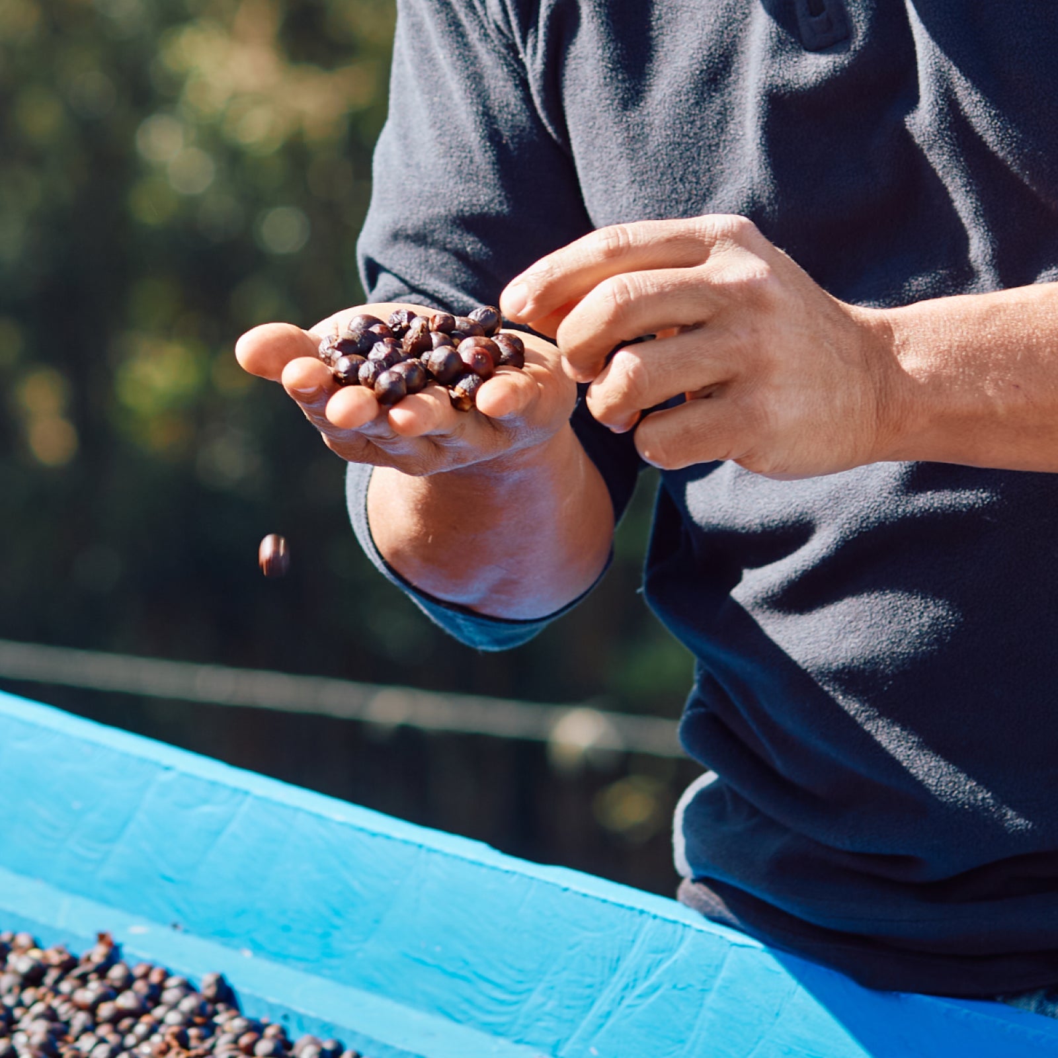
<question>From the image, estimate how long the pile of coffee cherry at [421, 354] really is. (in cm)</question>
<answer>7.3</answer>
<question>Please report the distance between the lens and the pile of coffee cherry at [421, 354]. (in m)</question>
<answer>0.655</answer>
